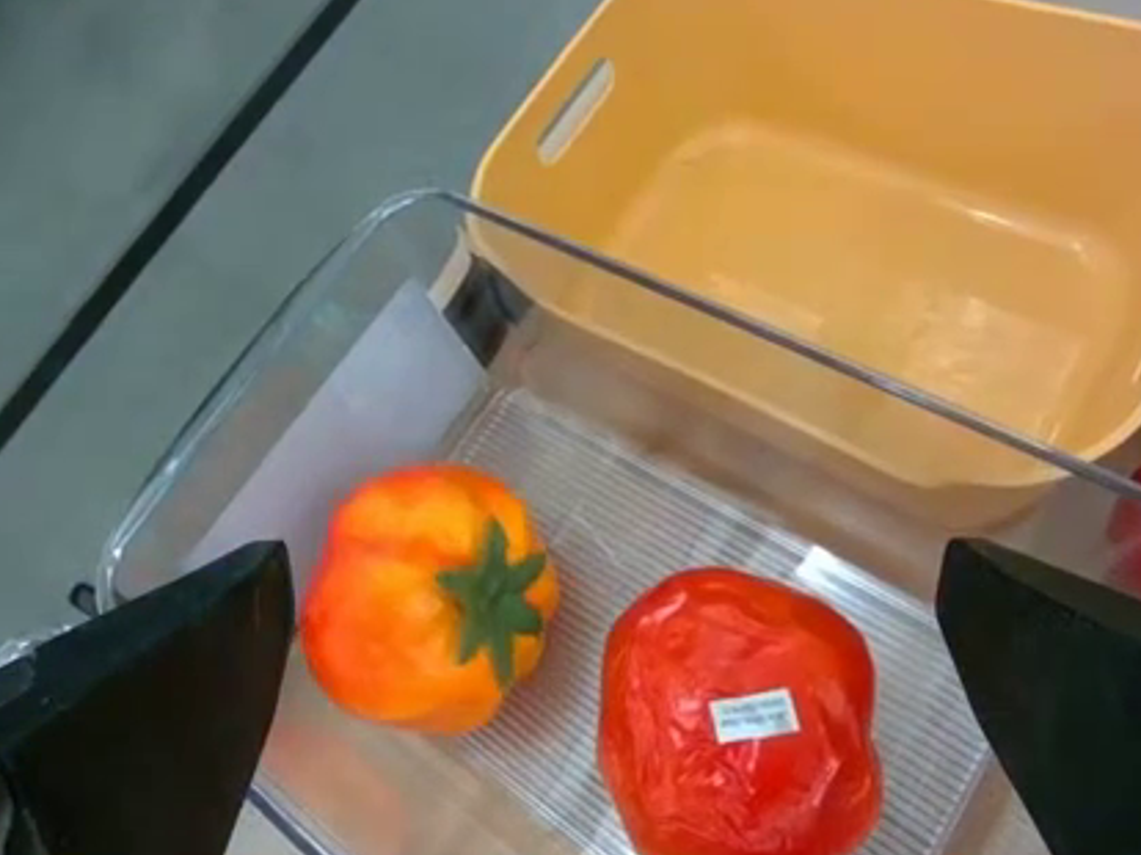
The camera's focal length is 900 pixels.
Query: If the image were flipped left-to-right, on which side of the red tomato at pixel (739, 721) would the orange tomato at pixel (431, 591) be, right or left? Format: JSON
Result: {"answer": "right"}
Query: If the robot pushed the orange tomato at pixel (431, 591) sideways toward the red tomato at pixel (739, 721), would it push to the left or right, as seen by the camera? Format: JSON
Result: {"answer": "right"}
